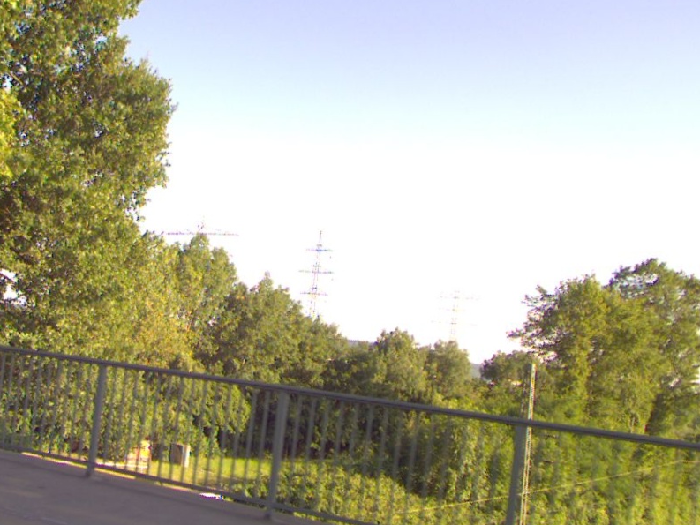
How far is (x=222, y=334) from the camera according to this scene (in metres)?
60.5

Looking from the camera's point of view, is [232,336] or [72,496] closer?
[72,496]

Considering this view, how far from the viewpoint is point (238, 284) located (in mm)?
64011

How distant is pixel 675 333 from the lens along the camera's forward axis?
66.2m

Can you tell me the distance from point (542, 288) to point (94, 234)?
41.4 metres

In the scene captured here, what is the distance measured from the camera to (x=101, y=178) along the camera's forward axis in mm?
28346

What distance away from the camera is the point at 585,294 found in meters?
55.8

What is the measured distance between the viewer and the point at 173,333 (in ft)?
174

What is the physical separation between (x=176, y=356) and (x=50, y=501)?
4714 cm

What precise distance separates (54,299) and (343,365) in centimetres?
4554

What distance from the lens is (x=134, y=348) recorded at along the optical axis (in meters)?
49.2

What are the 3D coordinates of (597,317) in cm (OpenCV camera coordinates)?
(1406, 322, 5485)

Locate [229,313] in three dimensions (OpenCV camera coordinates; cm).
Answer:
(-849, 340, 6121)

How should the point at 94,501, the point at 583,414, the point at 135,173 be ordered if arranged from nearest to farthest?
the point at 94,501 → the point at 135,173 → the point at 583,414

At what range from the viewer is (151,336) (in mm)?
50607

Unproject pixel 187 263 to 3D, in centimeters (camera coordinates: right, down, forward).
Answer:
(-1121, -5, 5956)

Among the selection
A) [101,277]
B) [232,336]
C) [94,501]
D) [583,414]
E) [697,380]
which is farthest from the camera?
[697,380]

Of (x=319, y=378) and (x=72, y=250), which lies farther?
(x=319, y=378)

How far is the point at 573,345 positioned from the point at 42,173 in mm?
40328

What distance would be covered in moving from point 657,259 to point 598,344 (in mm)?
10501

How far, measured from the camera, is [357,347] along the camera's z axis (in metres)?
70.1

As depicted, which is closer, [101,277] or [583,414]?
[101,277]

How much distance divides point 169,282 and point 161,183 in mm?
27847
